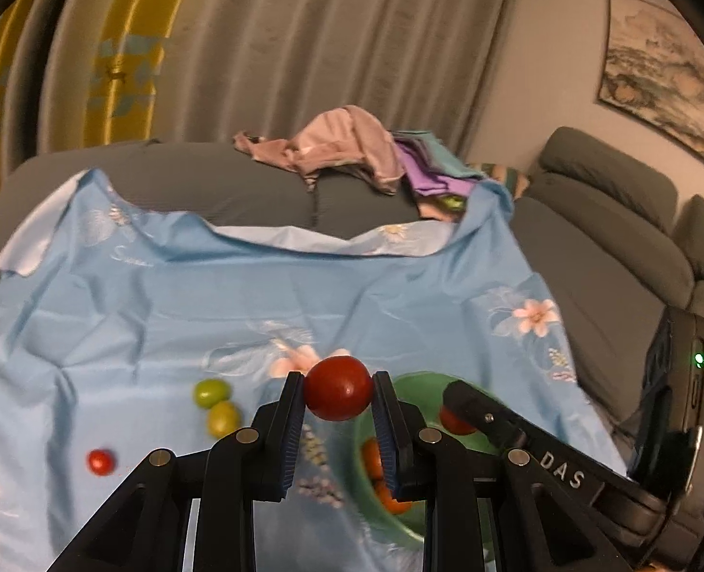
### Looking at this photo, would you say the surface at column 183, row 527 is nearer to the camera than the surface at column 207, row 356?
Yes.

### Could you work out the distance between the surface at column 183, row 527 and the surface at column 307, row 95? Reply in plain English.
112.1 centimeters

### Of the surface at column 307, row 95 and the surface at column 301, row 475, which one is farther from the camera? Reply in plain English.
The surface at column 307, row 95 is the more distant one.

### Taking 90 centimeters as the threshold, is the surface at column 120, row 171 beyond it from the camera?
No.

